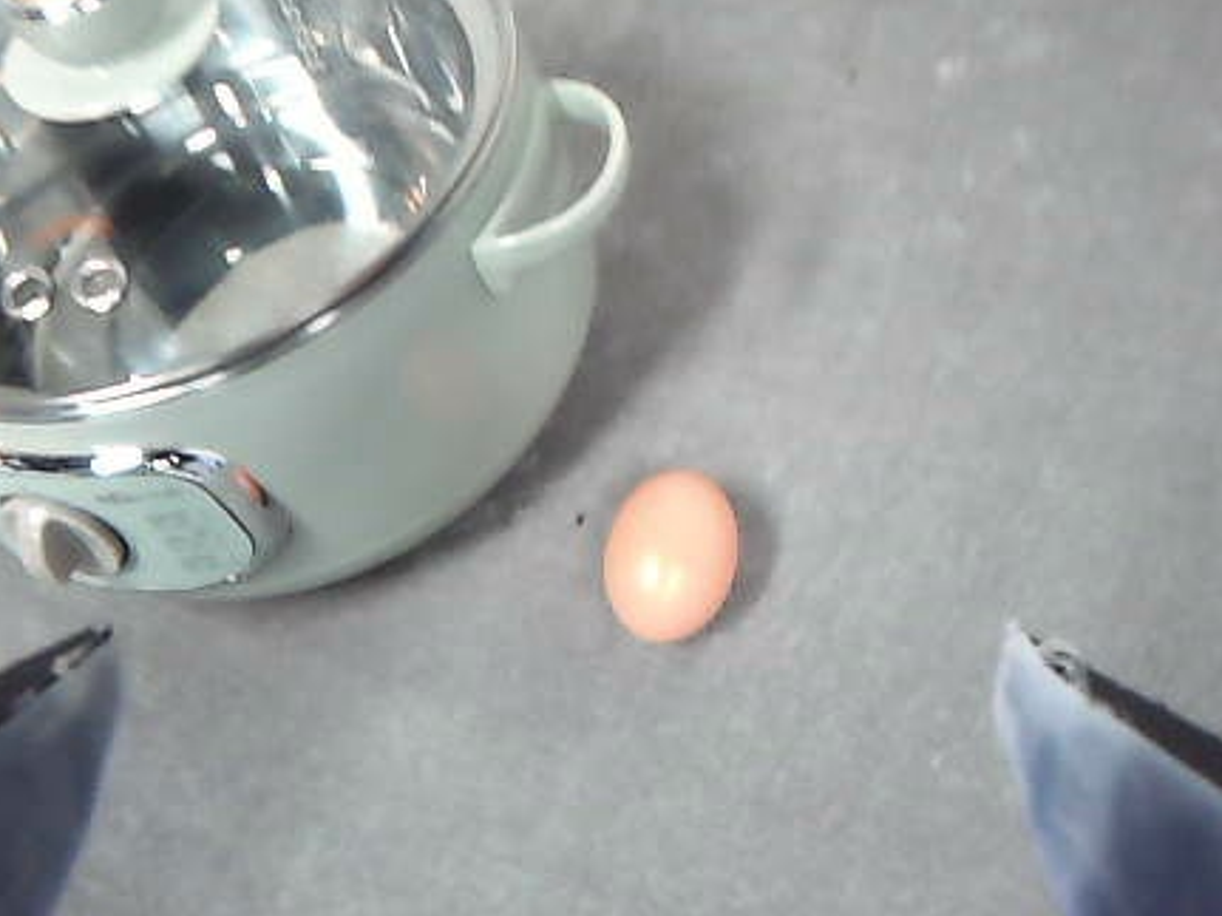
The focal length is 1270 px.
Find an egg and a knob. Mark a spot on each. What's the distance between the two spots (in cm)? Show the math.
Egg: pixel (670, 548), depth ≈ 40.1 cm
Knob: pixel (66, 545), depth ≈ 38.9 cm
Gap across the image ≈ 18.4 cm
Depth gap = 40.1 - 38.9 = 1.2 cm
Total distance = √(gap across the image² + depth gap²) = √(18.4² + 1.2²) = 18.4 cm
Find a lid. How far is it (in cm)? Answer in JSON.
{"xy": [129, 171], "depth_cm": 49.2}
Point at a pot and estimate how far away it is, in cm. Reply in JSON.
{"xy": [199, 236], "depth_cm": 51.3}
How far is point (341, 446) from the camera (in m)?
0.383
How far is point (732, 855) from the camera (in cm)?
38.1
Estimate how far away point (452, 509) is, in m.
0.432
